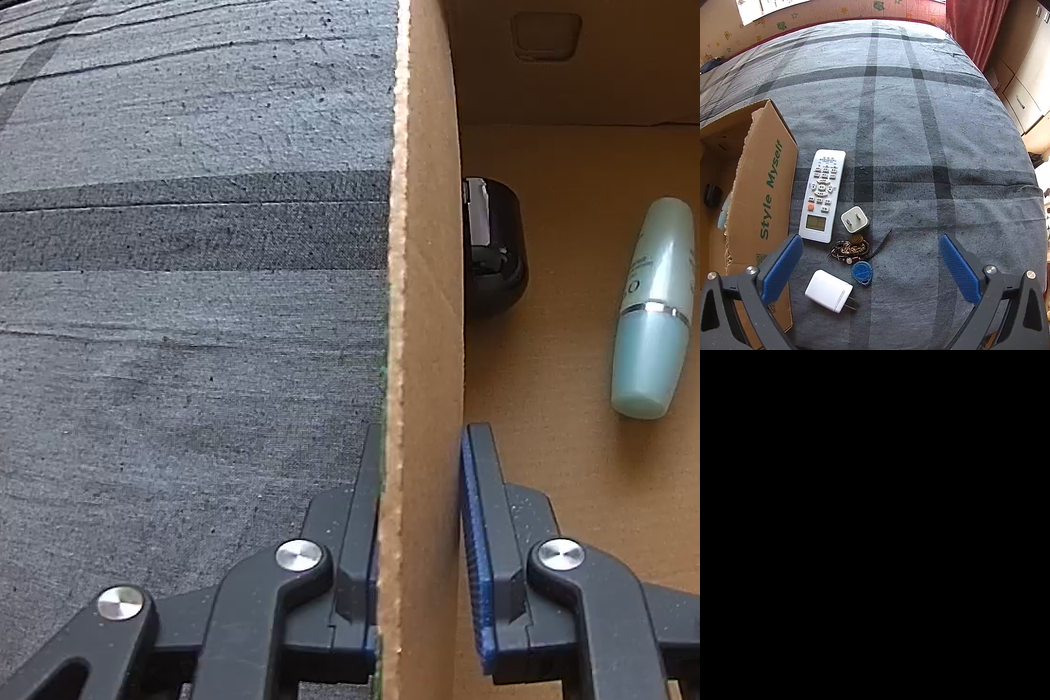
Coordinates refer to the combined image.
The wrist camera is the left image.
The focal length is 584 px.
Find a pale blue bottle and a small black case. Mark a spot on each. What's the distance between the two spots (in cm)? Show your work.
Pale blue bottle: pixel (656, 307), depth ≈ 18.4 cm
Small black case: pixel (493, 245), depth ≈ 19.3 cm
Difference across the image ≈ 5.8 cm
Depth difference = 19.3 - 18.4 = 0.9 cm
Total distance = √(difference across the image² + depth difference²) = √(5.8² + 0.9²) = 5.9 cm
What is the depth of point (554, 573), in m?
0.07
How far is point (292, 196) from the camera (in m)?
0.25
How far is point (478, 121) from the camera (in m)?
0.26
